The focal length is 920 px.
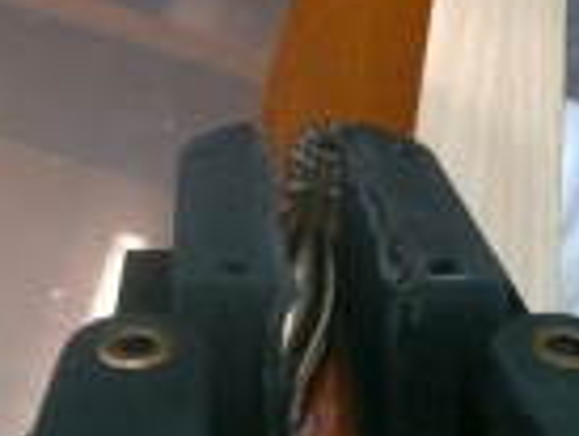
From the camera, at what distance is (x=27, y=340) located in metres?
0.14

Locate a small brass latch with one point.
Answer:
(302, 273)

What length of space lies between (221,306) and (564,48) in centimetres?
23.9

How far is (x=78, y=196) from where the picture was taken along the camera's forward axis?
0.16 m

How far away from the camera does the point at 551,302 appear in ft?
0.81

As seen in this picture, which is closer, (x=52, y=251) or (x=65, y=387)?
(x=65, y=387)

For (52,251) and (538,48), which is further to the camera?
(538,48)

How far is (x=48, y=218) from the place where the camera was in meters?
0.16

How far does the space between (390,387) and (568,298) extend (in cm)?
22.4

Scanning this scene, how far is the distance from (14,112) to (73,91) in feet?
0.04

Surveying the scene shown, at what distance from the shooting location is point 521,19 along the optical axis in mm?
292

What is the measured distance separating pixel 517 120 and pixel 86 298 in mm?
165

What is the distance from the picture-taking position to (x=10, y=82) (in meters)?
0.17

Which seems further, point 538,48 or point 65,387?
point 538,48

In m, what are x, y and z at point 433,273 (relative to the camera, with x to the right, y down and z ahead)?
(0.012, 0.005, 0.080)

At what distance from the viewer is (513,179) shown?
261mm

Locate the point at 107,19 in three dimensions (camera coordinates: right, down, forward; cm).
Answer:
(-3.6, -3.9, 17.6)

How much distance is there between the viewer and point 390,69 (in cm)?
15.8
